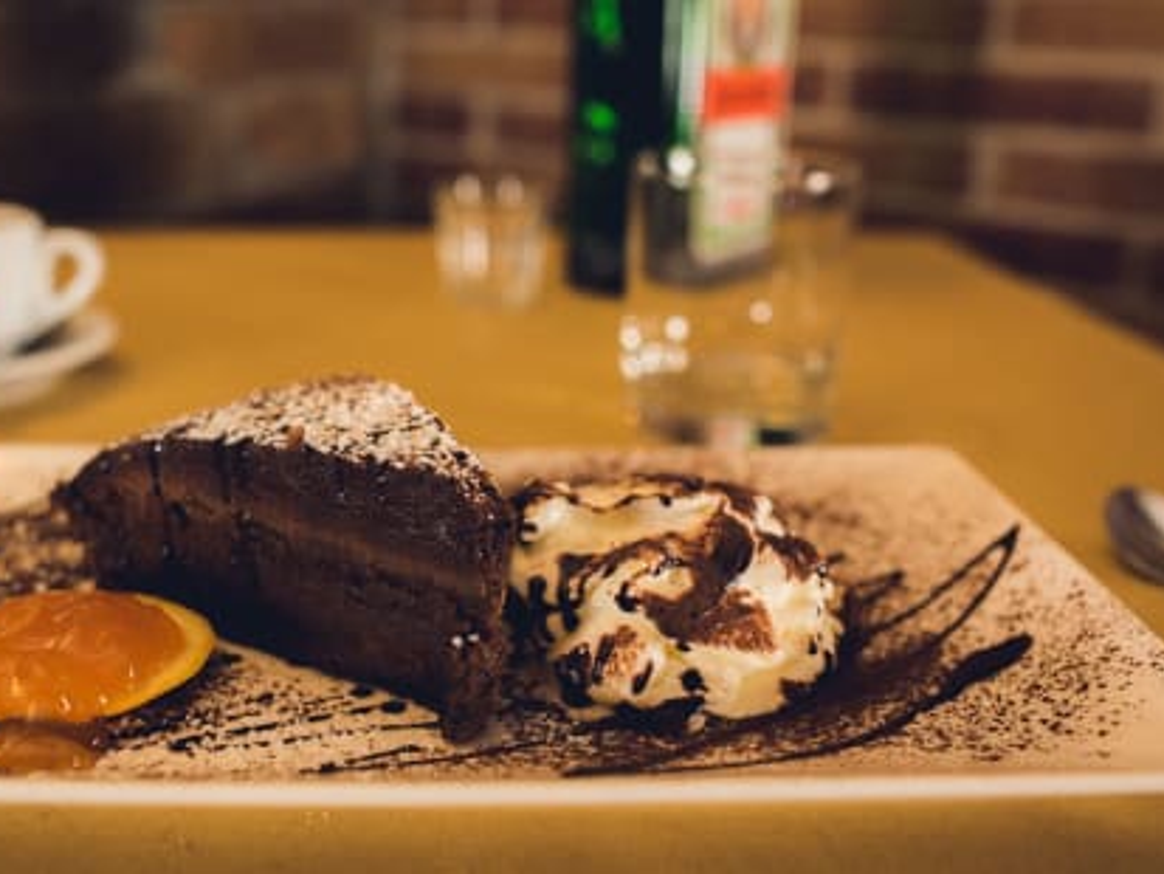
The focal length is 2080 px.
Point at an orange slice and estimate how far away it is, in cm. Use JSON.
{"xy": [74, 655], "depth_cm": 47.3}
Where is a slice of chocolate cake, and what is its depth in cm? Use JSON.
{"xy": [319, 537], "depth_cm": 50.4}
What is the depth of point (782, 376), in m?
0.66
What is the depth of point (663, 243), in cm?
67.1
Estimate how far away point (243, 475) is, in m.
0.51
